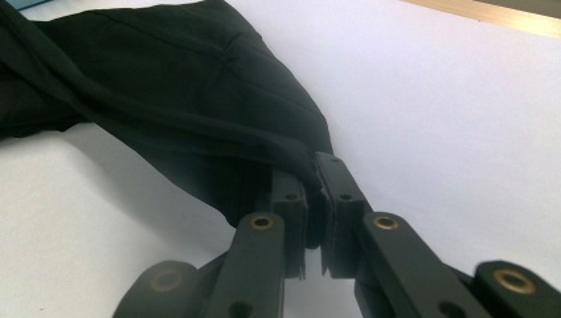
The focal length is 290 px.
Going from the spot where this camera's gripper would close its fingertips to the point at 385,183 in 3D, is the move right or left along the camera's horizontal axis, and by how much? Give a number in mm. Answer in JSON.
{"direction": "right", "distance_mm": 54}

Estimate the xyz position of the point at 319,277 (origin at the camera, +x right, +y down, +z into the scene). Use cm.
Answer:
(1.9, 5.6, 13.7)

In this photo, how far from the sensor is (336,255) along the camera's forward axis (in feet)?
0.260

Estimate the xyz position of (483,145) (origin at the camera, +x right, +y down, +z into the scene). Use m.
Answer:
(0.132, -0.009, 0.185)

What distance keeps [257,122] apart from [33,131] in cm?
16.3

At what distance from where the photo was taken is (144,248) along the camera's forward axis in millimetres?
148

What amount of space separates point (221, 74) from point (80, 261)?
0.139m

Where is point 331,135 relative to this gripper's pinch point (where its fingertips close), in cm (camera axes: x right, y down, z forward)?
(2.6, -2.4, 8.1)

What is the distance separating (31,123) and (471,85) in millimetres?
326

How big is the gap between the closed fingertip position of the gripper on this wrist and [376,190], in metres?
0.072

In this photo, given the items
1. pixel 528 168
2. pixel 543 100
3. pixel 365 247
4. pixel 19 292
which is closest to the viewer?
pixel 365 247

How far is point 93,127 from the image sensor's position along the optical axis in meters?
0.204

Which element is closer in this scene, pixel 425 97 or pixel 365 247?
pixel 365 247

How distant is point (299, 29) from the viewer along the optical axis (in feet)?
0.926

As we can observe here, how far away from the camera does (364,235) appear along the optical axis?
69 millimetres

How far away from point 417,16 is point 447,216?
232 millimetres

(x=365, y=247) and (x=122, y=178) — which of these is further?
(x=122, y=178)

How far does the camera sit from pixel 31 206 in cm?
16.5

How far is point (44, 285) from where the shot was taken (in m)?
0.138

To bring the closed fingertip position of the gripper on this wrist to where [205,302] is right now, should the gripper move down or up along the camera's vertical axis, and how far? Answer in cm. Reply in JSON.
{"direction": "down", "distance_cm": 1.9}

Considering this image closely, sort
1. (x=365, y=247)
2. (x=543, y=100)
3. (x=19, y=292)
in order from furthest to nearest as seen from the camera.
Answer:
1. (x=543, y=100)
2. (x=19, y=292)
3. (x=365, y=247)

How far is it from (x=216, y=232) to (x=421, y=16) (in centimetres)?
29.4

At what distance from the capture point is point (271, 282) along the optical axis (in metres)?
0.052

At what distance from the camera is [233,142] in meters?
0.138

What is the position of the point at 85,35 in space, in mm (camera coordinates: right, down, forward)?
(-158, -101, 231)

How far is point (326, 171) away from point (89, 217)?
0.140 m

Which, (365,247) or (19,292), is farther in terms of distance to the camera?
(19,292)
